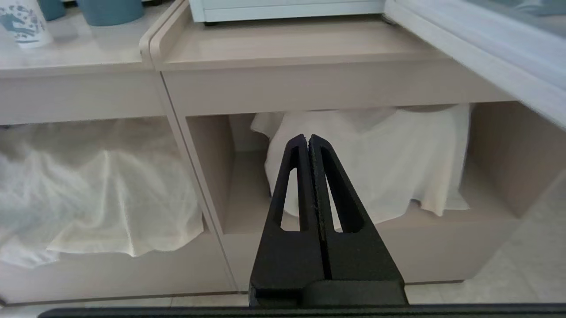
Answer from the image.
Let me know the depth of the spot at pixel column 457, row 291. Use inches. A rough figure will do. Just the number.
41

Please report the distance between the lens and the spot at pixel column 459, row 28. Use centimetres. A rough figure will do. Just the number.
35

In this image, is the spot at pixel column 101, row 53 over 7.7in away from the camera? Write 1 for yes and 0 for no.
1

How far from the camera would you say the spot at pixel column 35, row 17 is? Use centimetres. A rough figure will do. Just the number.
48

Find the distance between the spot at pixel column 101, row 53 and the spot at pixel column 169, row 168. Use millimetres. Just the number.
341

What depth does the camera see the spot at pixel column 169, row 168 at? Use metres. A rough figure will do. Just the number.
0.75

